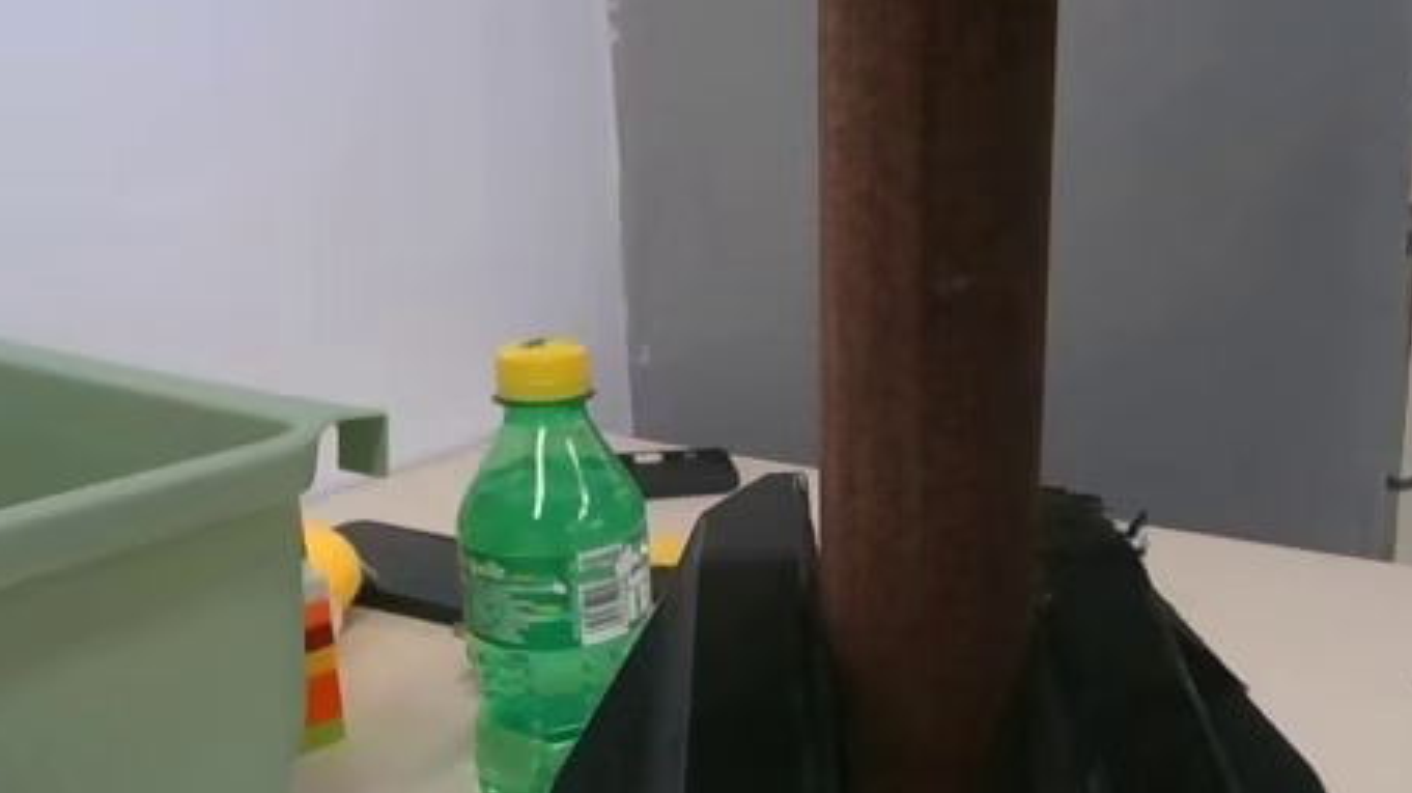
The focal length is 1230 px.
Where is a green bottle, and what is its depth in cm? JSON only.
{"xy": [555, 576], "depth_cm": 37.7}
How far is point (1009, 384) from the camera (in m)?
0.065
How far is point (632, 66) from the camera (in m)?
0.904
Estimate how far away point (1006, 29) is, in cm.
6.4
